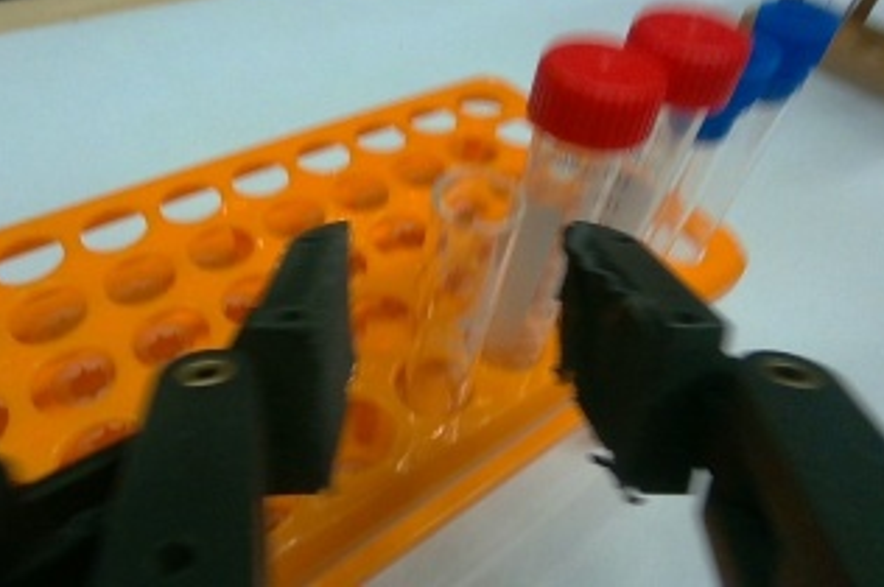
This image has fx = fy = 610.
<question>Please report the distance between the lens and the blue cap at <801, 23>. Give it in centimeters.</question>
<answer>Estimated at 12.8cm.</answer>
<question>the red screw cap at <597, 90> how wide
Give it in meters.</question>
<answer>It measures about 0.019m.</answer>
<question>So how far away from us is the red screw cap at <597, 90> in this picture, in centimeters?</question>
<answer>It's roughly 9.1cm from the lens.</answer>
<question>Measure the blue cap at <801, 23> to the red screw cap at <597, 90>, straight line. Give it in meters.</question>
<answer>Approximately 0.071m.</answer>
